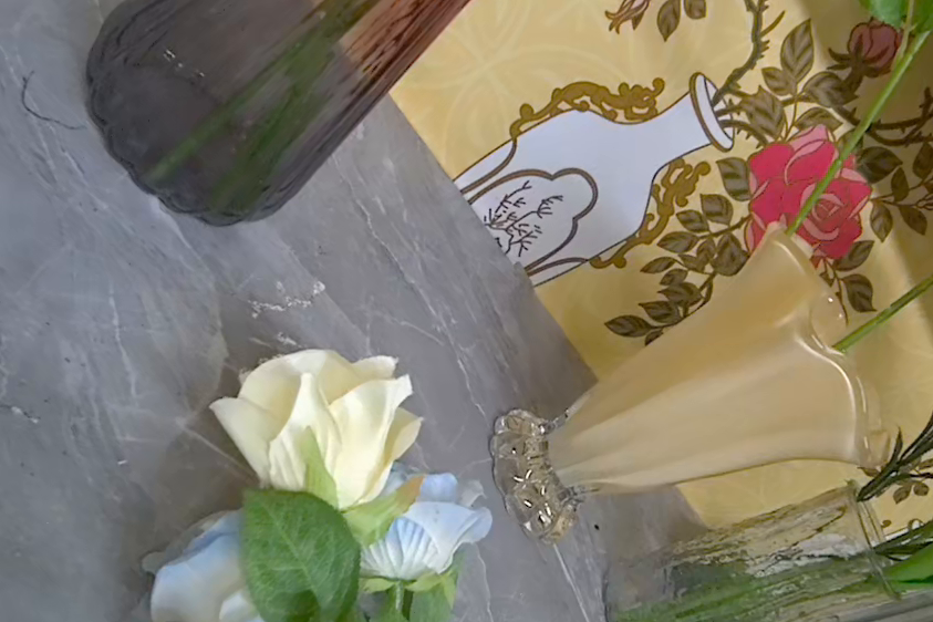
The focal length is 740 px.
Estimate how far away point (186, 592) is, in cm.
25.0
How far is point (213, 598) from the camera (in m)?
0.248
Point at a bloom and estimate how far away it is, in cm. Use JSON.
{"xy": [317, 407], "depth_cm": 27.6}
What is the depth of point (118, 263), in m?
0.311
